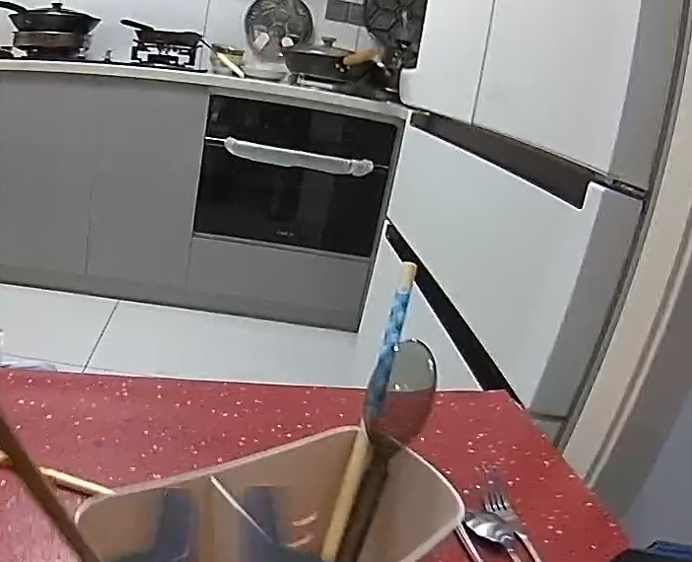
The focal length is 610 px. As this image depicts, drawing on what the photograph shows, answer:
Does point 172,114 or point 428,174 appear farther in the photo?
point 172,114

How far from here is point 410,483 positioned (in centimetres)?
31.7

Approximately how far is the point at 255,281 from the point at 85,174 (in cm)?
68.3

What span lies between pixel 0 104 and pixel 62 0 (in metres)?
0.62

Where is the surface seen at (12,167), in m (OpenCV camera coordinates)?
(-1.094, -0.411, 1.798)

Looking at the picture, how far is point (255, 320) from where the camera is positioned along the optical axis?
206.3cm

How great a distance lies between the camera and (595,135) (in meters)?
0.63

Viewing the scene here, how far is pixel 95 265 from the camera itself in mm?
1968

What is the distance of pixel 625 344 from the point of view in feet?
1.83

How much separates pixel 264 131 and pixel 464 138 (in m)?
0.98

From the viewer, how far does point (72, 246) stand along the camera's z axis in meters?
1.93

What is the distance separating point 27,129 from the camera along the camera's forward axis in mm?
1761

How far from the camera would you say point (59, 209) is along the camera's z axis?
1876 millimetres

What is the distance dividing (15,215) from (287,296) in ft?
3.26

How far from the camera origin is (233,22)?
2193 mm

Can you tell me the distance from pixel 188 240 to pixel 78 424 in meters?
1.53

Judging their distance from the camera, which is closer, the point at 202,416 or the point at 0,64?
the point at 202,416

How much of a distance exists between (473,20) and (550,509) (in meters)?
0.85

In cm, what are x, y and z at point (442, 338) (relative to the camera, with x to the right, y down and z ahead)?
(16.4, 9.4, 102.2)

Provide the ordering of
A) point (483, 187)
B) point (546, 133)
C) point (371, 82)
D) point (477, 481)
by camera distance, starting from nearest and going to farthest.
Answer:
1. point (477, 481)
2. point (546, 133)
3. point (483, 187)
4. point (371, 82)

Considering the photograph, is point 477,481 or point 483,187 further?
point 483,187

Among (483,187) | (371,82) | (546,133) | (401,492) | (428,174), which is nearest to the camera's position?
(401,492)

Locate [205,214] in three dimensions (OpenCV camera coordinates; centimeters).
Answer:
(-45.5, -22.2, 195.7)
